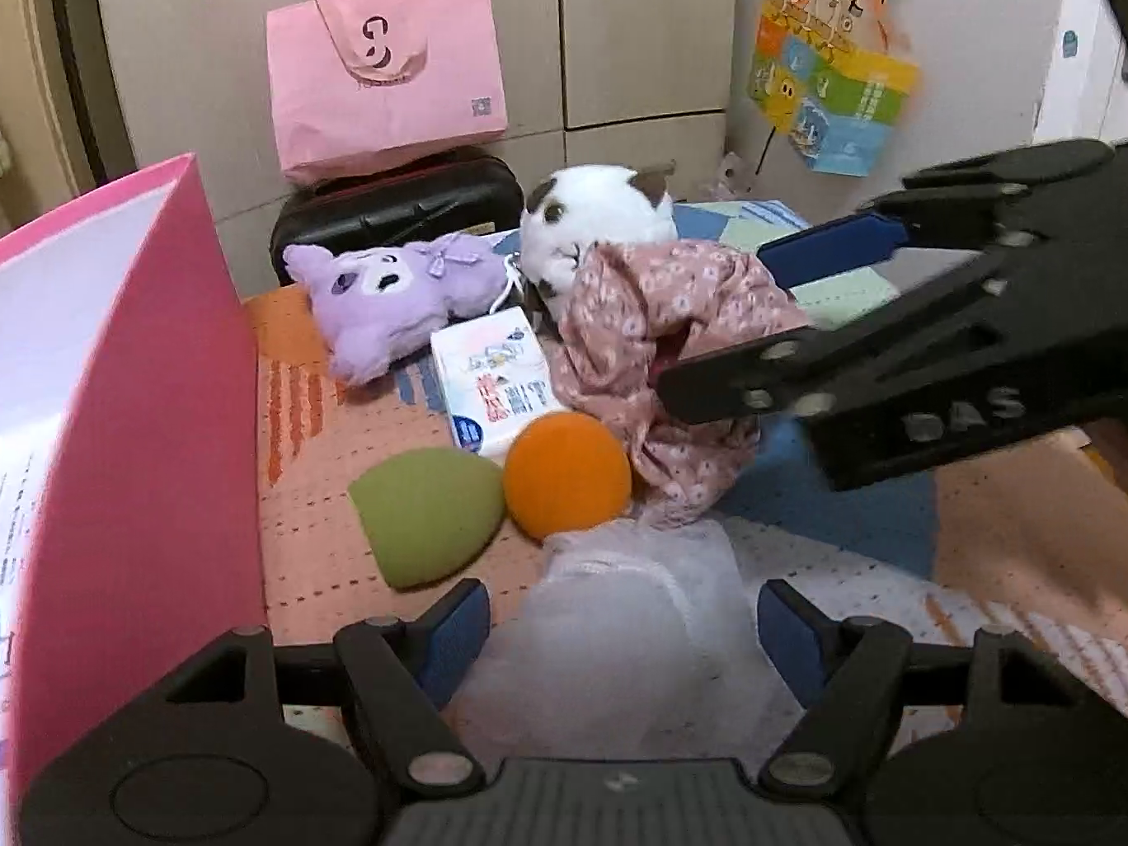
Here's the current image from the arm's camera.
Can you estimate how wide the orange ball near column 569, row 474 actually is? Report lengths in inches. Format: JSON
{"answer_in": 1.5}
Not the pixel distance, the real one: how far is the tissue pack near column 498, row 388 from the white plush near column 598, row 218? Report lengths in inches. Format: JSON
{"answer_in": 3.0}
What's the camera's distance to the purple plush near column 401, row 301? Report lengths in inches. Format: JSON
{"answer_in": 9.5}
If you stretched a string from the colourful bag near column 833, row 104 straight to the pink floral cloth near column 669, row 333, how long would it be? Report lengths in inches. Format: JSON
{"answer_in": 26.7}
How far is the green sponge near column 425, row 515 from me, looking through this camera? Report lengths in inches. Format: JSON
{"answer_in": 6.6}
